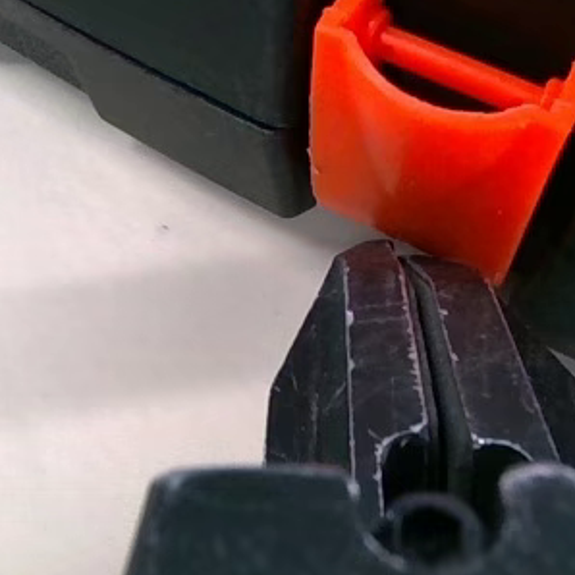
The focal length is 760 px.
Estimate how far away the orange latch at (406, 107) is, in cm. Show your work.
Actual size ≈ 2.6 cm
Opposite edges: (310, 64), (553, 173)
Size in the image = √((553 - 310)² + (173 - 64)²) = 266 px
Depth = focal length × actual size / size in the image = 760 × 2.6 / 266 = 7.4 cm
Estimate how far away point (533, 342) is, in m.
0.07
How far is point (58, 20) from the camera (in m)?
0.10
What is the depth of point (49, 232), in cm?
11.6
